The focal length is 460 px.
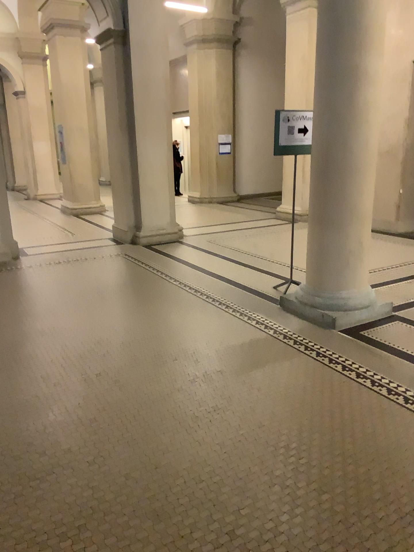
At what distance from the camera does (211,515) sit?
193cm

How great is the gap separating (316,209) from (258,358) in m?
1.48

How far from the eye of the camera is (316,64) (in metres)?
3.69

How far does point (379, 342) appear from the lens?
3.53 metres

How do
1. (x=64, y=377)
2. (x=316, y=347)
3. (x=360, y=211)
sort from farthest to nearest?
(x=360, y=211) > (x=316, y=347) > (x=64, y=377)

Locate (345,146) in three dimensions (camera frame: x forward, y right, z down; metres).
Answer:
(3.68, 1.12, -0.99)

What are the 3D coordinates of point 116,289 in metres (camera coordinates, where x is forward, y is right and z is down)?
(4.85, -0.95, 0.20)

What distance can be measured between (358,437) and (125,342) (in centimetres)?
192

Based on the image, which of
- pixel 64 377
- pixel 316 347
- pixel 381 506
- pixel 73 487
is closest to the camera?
pixel 381 506

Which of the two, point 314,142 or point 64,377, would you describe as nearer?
point 64,377

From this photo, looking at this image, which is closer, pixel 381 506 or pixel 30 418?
pixel 381 506

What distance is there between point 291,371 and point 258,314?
1032mm

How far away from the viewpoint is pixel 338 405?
2729 mm

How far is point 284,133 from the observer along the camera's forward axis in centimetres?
431

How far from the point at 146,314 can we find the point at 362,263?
1968 millimetres

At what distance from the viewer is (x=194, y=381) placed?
3.06 m

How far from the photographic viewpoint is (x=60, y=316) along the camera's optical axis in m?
4.19

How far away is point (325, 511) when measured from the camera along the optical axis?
1.95m

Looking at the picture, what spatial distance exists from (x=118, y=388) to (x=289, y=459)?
122cm

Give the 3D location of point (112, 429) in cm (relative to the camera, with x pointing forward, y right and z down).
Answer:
(255, -52, 89)

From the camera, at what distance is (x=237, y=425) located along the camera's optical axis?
101 inches

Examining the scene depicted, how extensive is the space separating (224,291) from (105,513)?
117 inches

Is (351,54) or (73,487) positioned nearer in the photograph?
(73,487)
